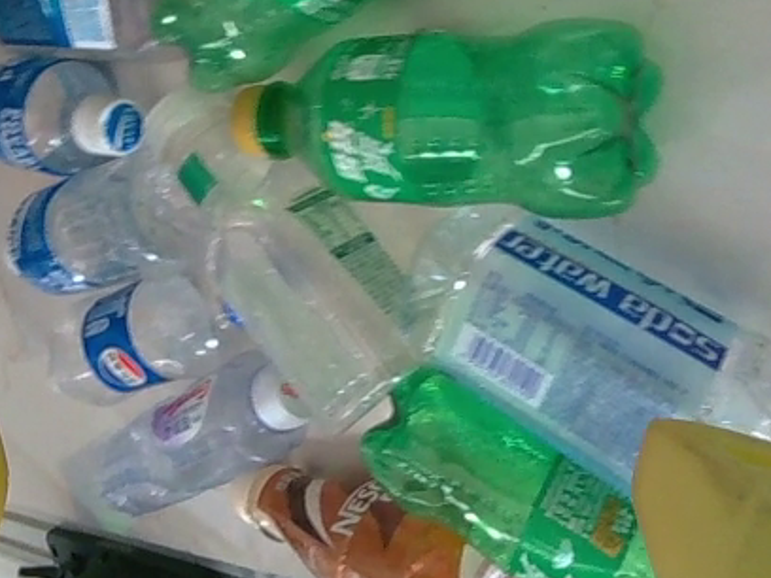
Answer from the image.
Looking through the camera, which side of the brown bottle at <369, 558> does the green bottles at <486, 119> not sit on, left or right?
left
If the brown bottle at <369, 558> were turned to face away from the green bottles at <486, 119>, which way would it face in the image, right or left?
left
Cutting away the image from the bottom up, is the green bottles at <486, 119> gone before the brown bottle at <369, 558>?
no
